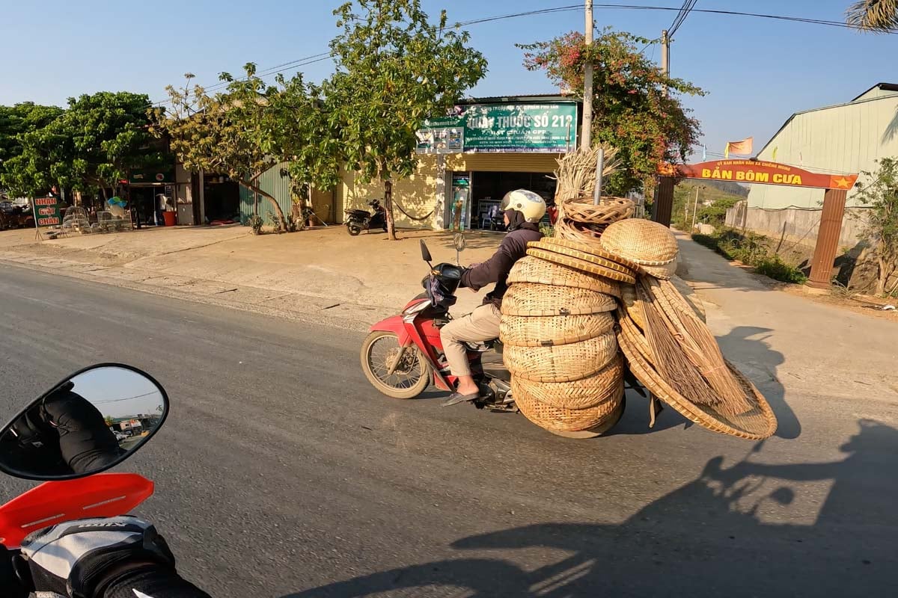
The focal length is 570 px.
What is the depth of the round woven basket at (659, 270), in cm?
363.3
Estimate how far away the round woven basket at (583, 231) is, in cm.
421.1
